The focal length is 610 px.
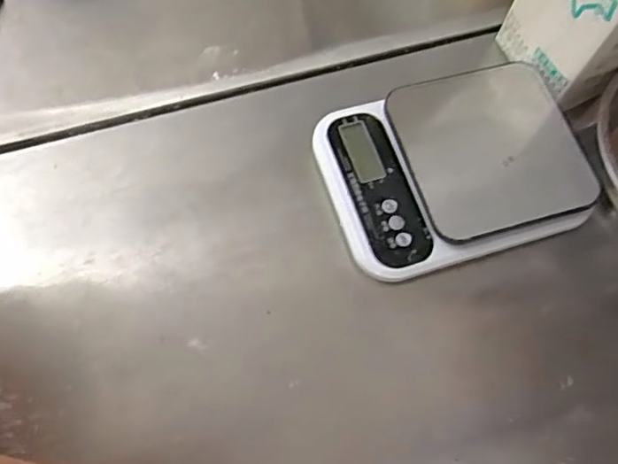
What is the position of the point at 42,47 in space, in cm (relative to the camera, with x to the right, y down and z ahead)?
(-22.9, -15.9, 52.9)

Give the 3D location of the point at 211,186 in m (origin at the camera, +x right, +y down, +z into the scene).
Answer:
(-0.077, -0.036, 0.484)

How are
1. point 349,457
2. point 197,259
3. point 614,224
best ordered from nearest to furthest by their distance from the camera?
1. point 349,457
2. point 197,259
3. point 614,224

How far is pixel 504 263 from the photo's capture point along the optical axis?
0.485 metres

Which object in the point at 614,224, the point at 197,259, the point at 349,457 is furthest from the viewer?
the point at 614,224

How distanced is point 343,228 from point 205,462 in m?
0.192

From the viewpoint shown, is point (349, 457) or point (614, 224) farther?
point (614, 224)

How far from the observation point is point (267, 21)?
551 mm

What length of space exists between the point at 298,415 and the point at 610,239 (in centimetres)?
29.5

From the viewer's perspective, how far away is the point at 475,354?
45.4 cm

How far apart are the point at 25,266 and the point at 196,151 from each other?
15.5cm

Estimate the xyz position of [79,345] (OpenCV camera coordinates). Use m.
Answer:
(-0.162, 0.080, 0.433)

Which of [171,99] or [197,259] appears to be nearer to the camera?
[197,259]

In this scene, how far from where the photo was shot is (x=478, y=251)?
1.503ft

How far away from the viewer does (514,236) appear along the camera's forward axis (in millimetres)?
461

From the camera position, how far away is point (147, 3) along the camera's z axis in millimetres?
559

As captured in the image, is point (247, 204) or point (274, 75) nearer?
point (247, 204)

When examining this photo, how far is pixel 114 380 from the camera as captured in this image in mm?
429

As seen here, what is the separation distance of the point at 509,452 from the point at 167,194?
0.313 meters

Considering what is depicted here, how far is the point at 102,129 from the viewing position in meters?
0.499

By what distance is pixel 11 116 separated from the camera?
494 mm

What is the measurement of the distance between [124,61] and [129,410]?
0.950ft

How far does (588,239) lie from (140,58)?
16.00 inches
